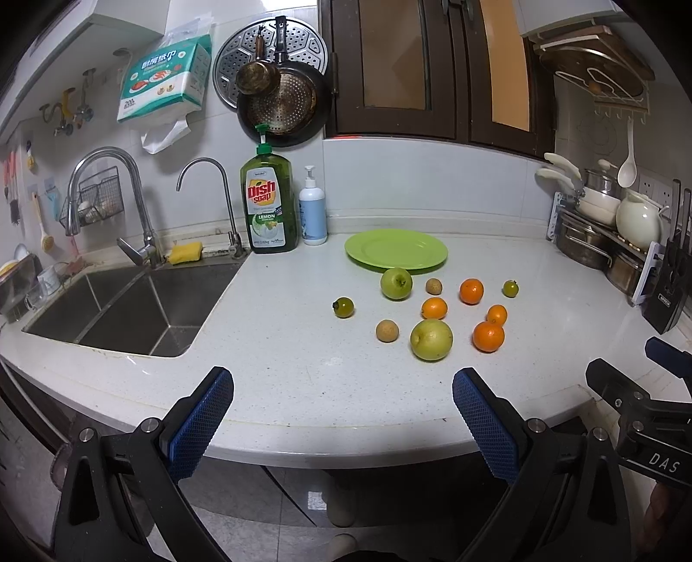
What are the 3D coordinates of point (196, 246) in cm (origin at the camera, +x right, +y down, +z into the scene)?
(-39.7, -12.8, 63.9)

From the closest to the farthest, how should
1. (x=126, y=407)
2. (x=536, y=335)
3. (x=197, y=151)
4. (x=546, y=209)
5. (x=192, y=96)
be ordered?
(x=126, y=407)
(x=536, y=335)
(x=192, y=96)
(x=197, y=151)
(x=546, y=209)

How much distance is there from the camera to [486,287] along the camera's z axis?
44.0cm

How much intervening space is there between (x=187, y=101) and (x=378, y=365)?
665mm

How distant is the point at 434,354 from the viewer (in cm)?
28.2

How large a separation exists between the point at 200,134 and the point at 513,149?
0.914m

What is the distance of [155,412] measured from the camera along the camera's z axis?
229 millimetres

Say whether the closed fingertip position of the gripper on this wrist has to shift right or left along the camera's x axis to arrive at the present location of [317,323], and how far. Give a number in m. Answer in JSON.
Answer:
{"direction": "left", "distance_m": 0.035}

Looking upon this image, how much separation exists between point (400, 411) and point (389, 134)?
2.205 ft

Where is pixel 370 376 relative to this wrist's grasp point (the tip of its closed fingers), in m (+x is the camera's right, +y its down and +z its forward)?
(0.031, 0.059, 0.157)

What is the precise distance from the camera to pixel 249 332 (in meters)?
0.358

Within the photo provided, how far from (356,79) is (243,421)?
776mm

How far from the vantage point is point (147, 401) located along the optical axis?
24.0 cm

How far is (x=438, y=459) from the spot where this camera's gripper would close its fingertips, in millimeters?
178

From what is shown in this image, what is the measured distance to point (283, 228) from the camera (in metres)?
0.567

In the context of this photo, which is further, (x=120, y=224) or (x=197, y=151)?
(x=120, y=224)

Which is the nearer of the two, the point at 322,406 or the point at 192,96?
the point at 322,406

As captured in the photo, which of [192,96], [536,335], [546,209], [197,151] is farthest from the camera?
[546,209]

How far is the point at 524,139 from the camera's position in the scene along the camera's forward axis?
591 millimetres

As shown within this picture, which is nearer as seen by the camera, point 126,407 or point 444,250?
point 126,407

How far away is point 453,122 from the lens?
593 mm

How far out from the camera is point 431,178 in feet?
2.049

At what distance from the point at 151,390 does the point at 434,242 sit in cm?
60.6

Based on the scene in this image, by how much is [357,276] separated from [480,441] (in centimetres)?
41.7

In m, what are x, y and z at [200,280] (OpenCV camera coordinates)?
(-0.370, -0.034, 0.625)

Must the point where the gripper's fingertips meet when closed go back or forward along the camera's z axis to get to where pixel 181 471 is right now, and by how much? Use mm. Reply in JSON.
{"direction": "back", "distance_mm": 73}

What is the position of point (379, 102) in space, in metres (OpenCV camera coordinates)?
(0.101, -0.524, 0.589)
